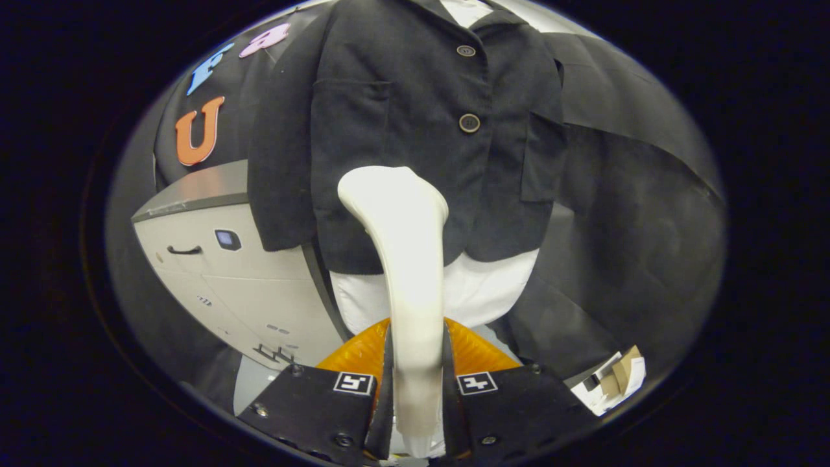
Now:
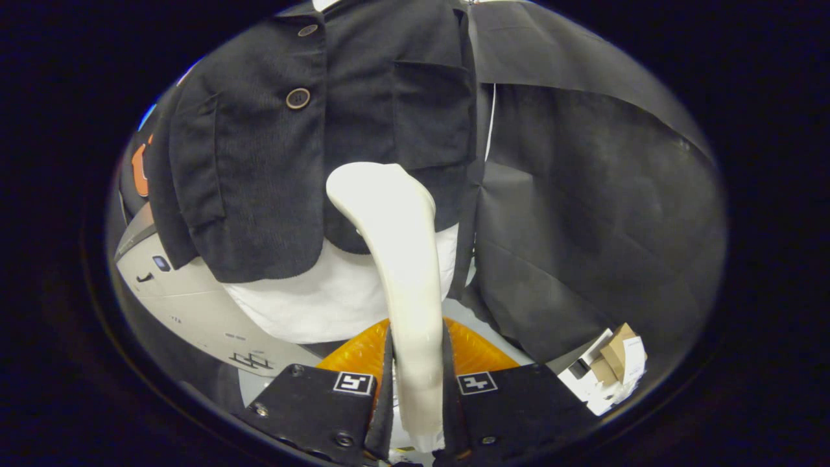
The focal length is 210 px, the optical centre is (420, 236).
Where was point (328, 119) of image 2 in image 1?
[490, 150]
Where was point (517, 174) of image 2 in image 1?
[562, 209]
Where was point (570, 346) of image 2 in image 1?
[581, 368]
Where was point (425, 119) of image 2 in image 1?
[541, 164]
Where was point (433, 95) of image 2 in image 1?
[547, 146]
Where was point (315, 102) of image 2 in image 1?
[483, 132]
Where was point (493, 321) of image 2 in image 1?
[513, 342]
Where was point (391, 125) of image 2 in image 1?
[522, 164]
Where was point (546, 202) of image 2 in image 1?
[583, 236]
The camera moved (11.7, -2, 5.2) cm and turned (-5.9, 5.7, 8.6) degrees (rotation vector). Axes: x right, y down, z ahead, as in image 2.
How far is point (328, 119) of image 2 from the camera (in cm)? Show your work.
In image 1: (490, 150)
Lens distortion: too large to triangulate
Estimated depth ≈ 14.6 cm
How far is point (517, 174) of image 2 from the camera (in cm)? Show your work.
In image 1: (562, 209)
Lens distortion: too large to triangulate
Estimated depth ≈ 67.9 cm
